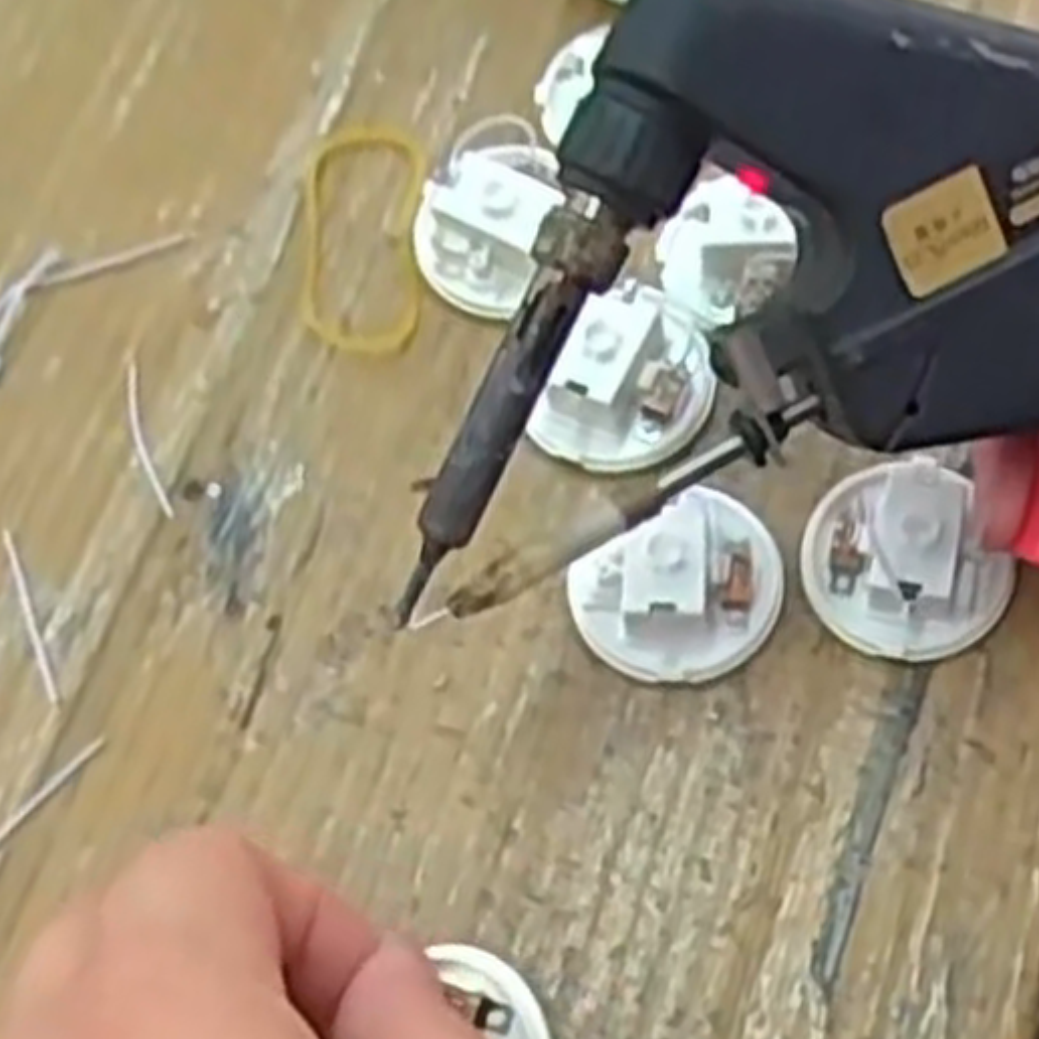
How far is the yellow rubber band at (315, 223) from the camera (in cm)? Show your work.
Edges: (364, 124), (361, 358)
Real size ~ 4.7 cm
Size in pixels = sqrt((364 - 361)**2 + (358 - 124)**2) = 234 px
Focal length ~ 1590 px
Distance = focal length * real size / size in pixels = 1590 * 4.7 / 234 = 31.9 cm
